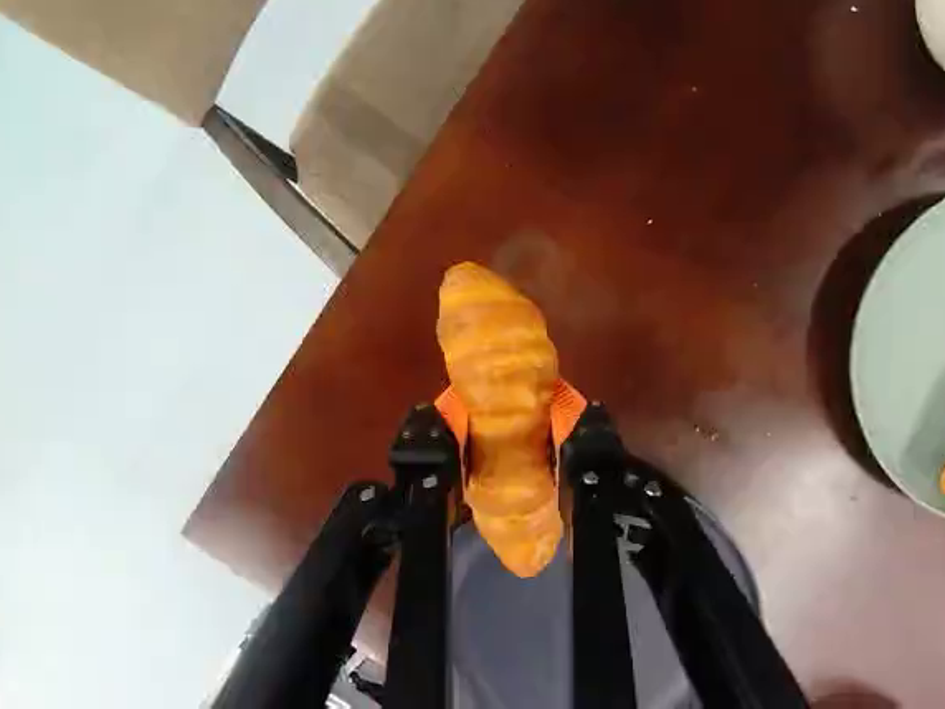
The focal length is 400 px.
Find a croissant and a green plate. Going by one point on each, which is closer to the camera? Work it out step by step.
Croissant: at (499, 352), depth ≈ 15.2 cm
Green plate: at (917, 371), depth ≈ 28.5 cm
Comparison: 15.2 < 28.5
Closer to the camera: croissant
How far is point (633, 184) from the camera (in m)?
0.282
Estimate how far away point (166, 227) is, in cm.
97.0
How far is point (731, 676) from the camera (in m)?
0.080
